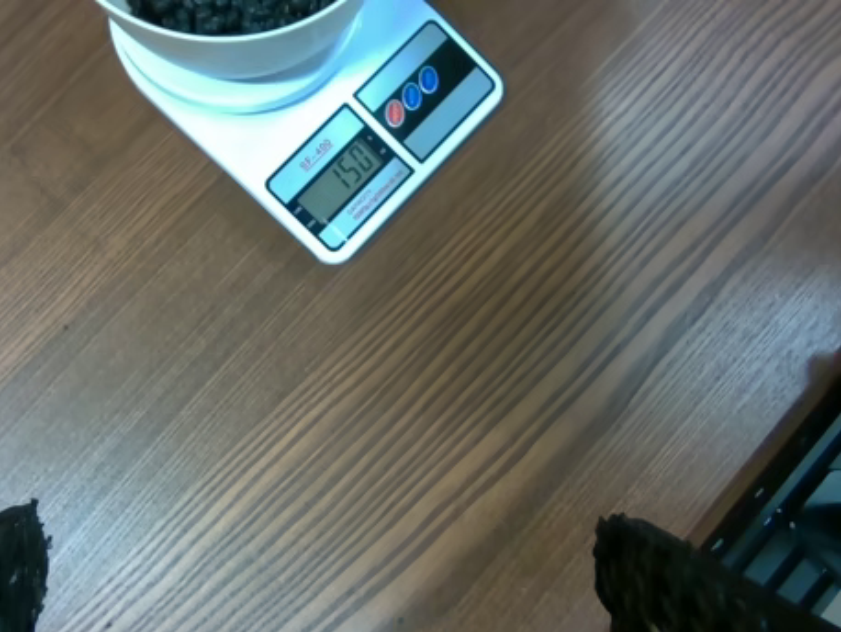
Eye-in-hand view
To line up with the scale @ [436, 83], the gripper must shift right.
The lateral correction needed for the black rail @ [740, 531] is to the right.
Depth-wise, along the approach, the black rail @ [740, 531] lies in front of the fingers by 18.4 centimetres.
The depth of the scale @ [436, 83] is 34.1 centimetres.
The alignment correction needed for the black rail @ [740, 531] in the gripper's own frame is 23.2 centimetres to the right and 18.0 centimetres down.
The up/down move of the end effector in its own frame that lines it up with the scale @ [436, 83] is 5.0 centimetres up.
